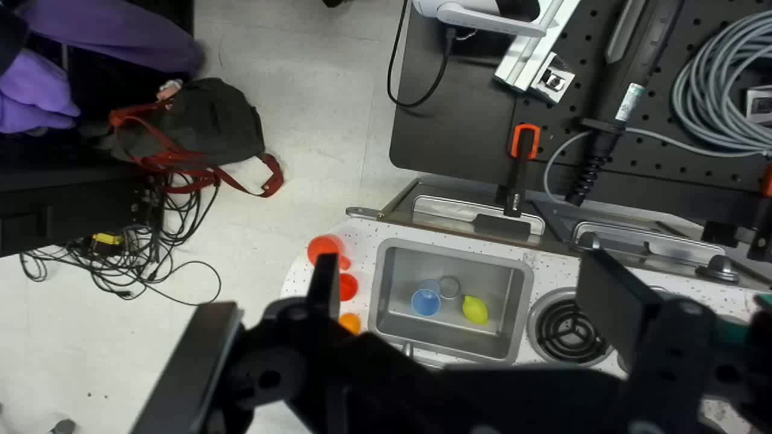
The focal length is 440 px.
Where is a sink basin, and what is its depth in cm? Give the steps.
Location: (494, 278)
Edges: (373, 288), (526, 316)
Apparent size = √((526 − 373)² + (316 − 288)²) = 156 px
True size ≈ 25.9 cm
Depth = focal length × true size ÷ apparent size = 440 × 25.9 ÷ 156 = 73.1 cm
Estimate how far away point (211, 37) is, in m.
1.320
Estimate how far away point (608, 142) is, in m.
0.482
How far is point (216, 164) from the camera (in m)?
1.271
